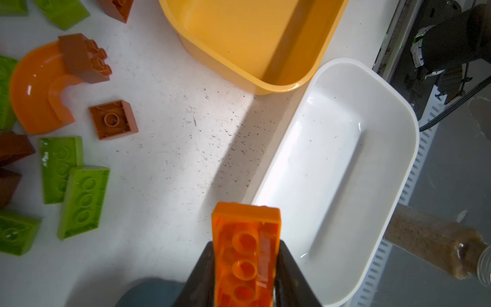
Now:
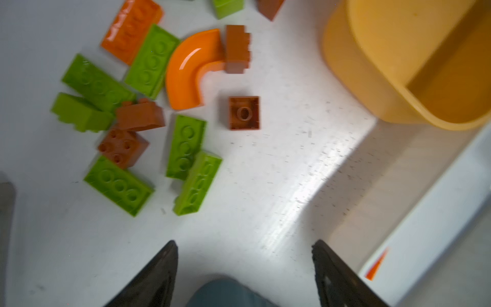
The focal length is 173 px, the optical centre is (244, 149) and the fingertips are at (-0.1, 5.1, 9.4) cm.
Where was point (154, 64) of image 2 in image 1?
[3, 91]
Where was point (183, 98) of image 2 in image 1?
[43, 120]
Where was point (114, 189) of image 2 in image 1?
out of view
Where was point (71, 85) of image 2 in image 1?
out of view
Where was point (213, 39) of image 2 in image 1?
[55, 53]
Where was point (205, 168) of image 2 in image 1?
[87, 184]
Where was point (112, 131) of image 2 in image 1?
out of view
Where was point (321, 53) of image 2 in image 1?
[183, 45]
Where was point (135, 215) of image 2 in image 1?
[22, 253]
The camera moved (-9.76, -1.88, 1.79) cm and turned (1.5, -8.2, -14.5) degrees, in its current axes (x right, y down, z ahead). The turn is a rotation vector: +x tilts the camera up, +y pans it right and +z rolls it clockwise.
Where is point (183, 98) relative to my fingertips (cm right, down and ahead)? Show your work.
Same point in image 1: (43, 120)
Lens distortion: small
With the camera's turn undone = (43, 120) rotated by (-1.5, 8.2, 14.5) degrees = (105, 88)
Shift in x = 105 - 183 = -78 px
Pixels from centre = 105 - 244 = -139 px
Depth = (focal length × move right - pixels from centre × move ahead) / shift = (173 × (-9.76) - (-139) × 1.79) / (-78) = (-1688.48 - (-248.81)) / (-78) = -1439.67 / (-78) = 18.5 cm
Right of the camera ≈ -6.6 cm
Down from the camera ≈ -5.1 cm
Offset = (right, down, depth) - fingertips = (-6.6, -5.1, 18.5) - (-0.1, 5.1, 9.4) = (-6.5, -10.2, 9.1) cm
Between the fingers? no
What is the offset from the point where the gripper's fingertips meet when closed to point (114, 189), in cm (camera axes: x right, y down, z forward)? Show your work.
Same point in image 1: out of view, so can't triangulate
Depth ≈ 18.2 cm
Right of the camera ≈ -13.7 cm
Down from the camera ≈ 3.9 cm
Offset = (right, down, depth) - fingertips = (-13.7, 3.9, 18.2) - (-0.1, 5.1, 9.4) = (-13.6, -1.2, 8.8) cm
Between the fingers? no
